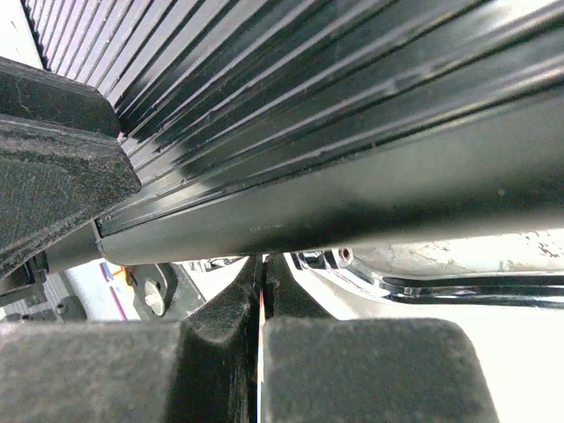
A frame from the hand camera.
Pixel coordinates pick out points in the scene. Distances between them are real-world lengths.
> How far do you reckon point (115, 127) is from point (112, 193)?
3.2 cm
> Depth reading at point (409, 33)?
3.7 cm
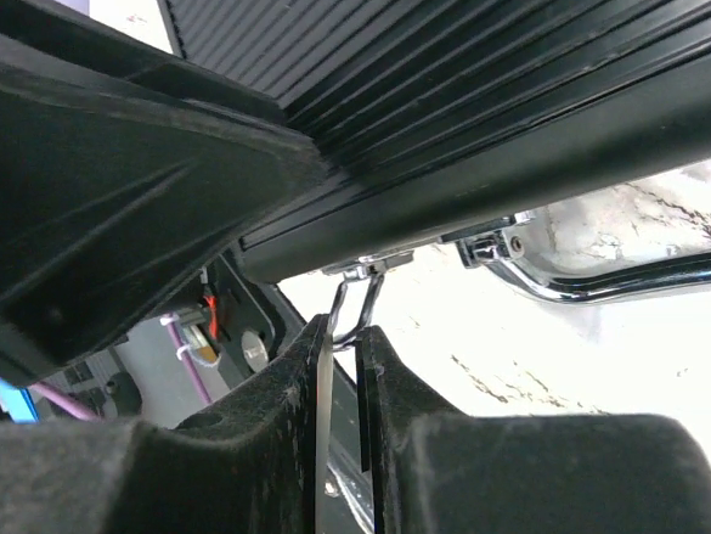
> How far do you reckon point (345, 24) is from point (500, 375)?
14.0 cm
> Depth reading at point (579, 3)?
8.3 cm
